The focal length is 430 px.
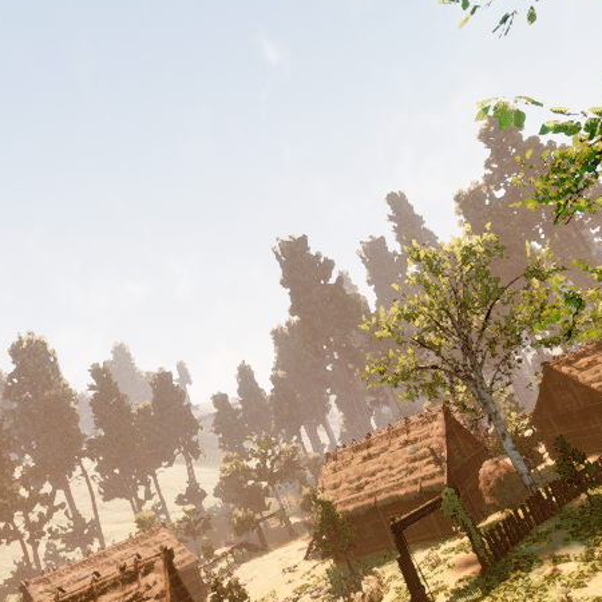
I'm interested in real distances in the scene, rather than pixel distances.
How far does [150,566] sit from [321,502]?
13.2 meters

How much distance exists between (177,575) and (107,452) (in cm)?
5849

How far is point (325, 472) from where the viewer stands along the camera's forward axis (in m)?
36.0

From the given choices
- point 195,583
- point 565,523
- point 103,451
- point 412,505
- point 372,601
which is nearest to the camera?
point 565,523

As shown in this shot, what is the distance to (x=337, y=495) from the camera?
33134mm

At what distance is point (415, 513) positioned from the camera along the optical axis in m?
16.6

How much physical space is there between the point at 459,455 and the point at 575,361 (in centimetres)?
1346

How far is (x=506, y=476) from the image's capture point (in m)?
25.2

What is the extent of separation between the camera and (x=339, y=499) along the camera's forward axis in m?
32.7

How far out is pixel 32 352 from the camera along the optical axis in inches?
3248

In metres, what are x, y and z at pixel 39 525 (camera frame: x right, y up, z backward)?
(-35.94, -31.39, -58.97)

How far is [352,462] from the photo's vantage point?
1356 inches

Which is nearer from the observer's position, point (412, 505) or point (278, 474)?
point (412, 505)

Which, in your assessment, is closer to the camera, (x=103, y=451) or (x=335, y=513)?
(x=335, y=513)

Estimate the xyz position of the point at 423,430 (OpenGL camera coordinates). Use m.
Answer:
(9.37, -9.92, -30.90)

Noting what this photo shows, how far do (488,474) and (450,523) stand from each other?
436 cm

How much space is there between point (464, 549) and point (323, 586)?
1430 centimetres

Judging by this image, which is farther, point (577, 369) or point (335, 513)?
point (577, 369)

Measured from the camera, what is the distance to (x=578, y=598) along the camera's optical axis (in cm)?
1182

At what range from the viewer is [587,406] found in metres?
31.1

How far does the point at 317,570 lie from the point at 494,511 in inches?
619

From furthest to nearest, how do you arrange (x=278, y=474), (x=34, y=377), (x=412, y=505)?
(x=34, y=377) → (x=278, y=474) → (x=412, y=505)

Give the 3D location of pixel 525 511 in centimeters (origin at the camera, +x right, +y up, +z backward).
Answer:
(1113, -1048, -1931)
